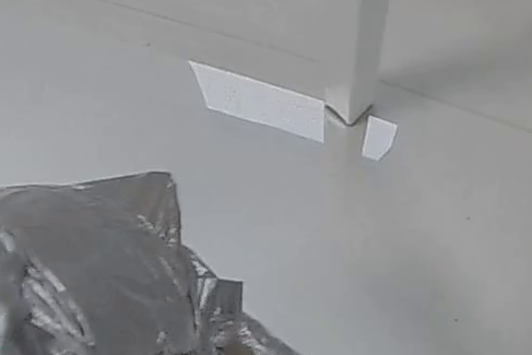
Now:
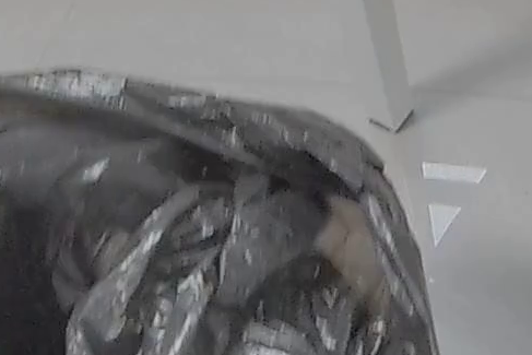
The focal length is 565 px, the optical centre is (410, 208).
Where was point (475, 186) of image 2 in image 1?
[419, 200]
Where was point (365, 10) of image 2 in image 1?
[356, 25]
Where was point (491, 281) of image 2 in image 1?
[418, 300]
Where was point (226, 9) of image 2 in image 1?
out of view
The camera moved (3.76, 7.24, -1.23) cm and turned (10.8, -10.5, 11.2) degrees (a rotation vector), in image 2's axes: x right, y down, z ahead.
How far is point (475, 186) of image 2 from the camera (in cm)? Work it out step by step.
Match in image 1: (419, 200)
Lens distortion: small
Without the rotation = (419, 200) rotated by (-10.8, 10.5, -11.2) degrees = (533, 296)
Shift in y = 296 − 186 = 110 px
Pixels from centre = 296 − 208 = 88 px
Depth = (focal length × move down − pixels from centre × move ahead) / shift = (565 × 7.24 − 88 × (-1.23)) / 110 = (4090.6 − (-108.24)) / 110 = 4198.84 / 110 = 38.2 cm
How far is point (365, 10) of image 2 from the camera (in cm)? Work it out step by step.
Match in image 1: (356, 25)
Lens distortion: too large to triangulate
Estimated depth ≈ 30.3 cm
